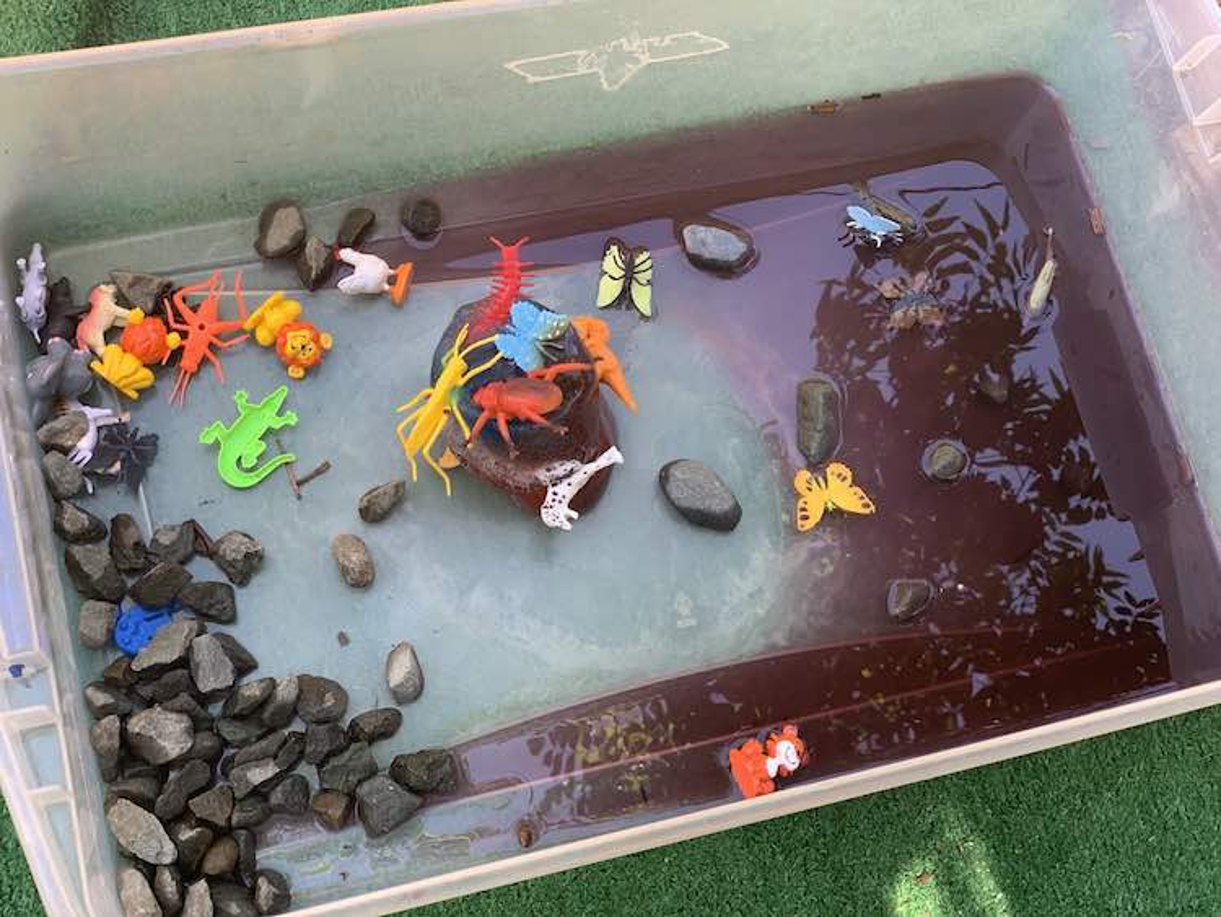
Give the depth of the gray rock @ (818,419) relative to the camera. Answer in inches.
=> about 37.4 inches
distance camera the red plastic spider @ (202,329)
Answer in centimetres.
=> about 94.4 centimetres
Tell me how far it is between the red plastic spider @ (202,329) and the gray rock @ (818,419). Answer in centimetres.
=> about 34.4 centimetres
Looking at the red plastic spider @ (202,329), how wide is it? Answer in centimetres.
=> about 4.5 centimetres
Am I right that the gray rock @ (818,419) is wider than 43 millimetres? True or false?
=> false
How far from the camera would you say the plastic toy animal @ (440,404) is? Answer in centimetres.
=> about 88.6 centimetres
